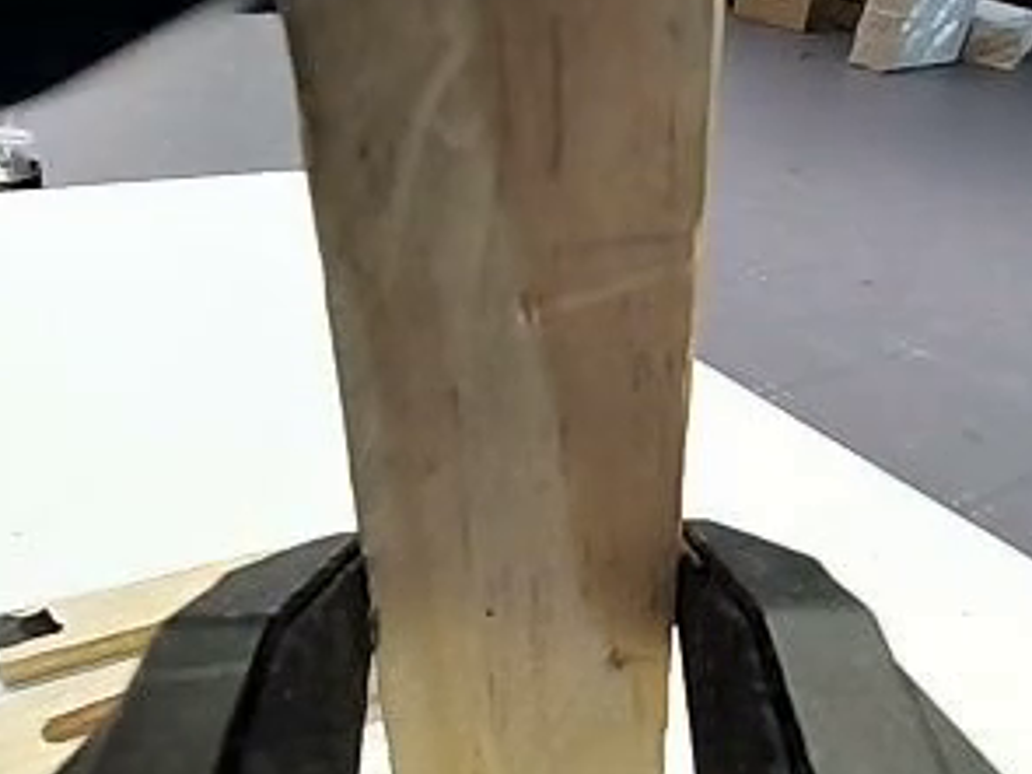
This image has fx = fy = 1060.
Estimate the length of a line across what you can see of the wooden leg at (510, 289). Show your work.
True size ≈ 3.0 cm
Endpoints: (326, 282), (690, 296)
Size in pixels = √((690 - 326)² + (296 - 282)²) = 364 px
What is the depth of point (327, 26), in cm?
7.9
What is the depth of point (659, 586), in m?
0.098
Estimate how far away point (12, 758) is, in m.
0.306
